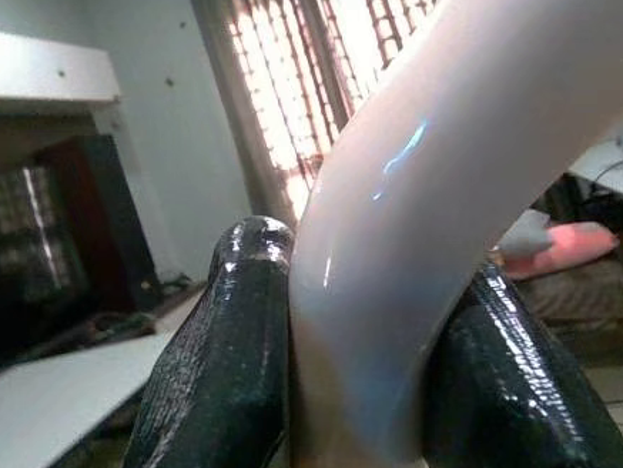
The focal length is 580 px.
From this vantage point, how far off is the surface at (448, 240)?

The depth is 6.4 cm.

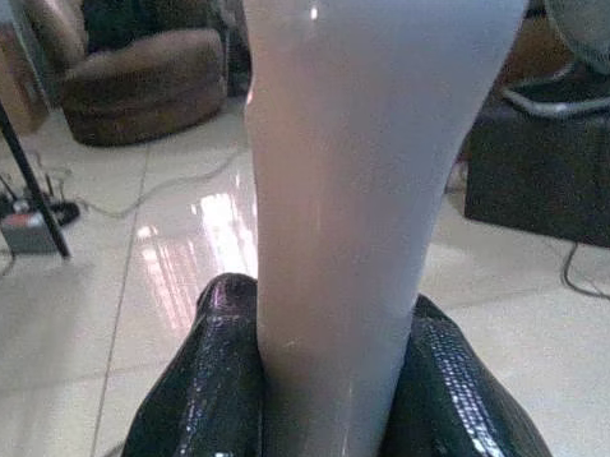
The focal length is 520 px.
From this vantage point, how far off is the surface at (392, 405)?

The depth is 7.4 cm.

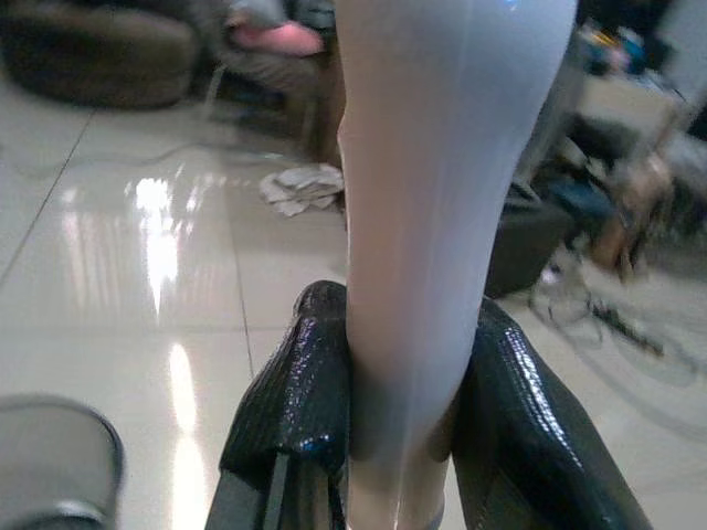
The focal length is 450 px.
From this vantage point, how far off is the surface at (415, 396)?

The depth is 6.7 cm.

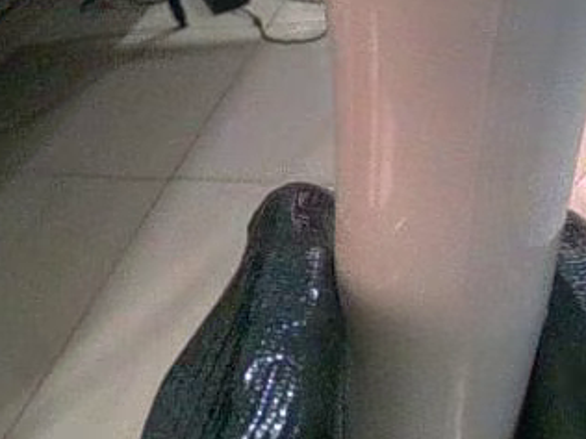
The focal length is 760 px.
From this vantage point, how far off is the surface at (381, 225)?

The depth is 6.3 cm.

